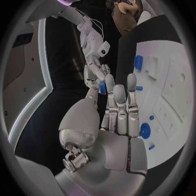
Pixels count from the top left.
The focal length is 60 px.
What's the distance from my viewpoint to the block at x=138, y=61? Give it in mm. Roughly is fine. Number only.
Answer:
201
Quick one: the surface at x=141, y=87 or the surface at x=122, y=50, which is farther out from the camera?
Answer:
surface at x=122, y=50
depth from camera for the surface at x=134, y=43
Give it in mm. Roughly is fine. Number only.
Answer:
238
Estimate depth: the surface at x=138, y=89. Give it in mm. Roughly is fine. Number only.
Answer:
208
